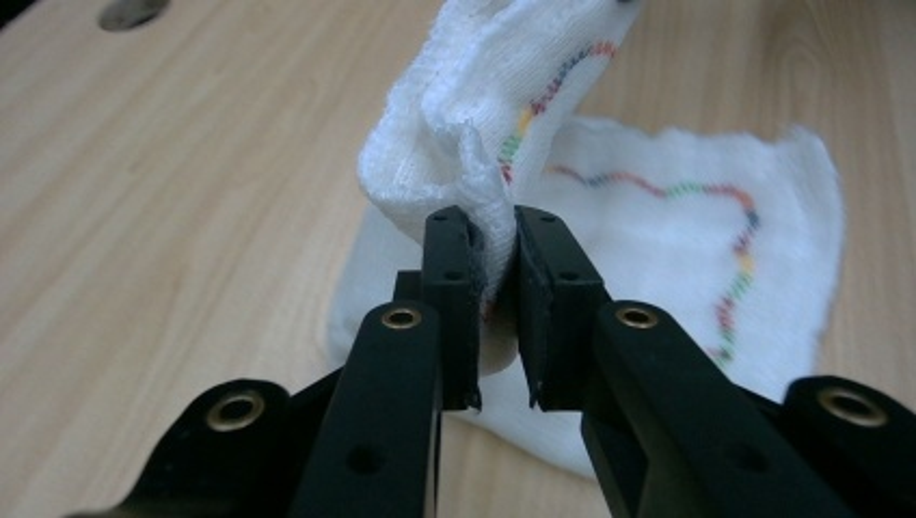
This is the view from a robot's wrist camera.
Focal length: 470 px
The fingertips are 7.1cm off the tabletop.
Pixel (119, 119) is 0.0cm above the tabletop.
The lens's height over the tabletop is 16.1cm.
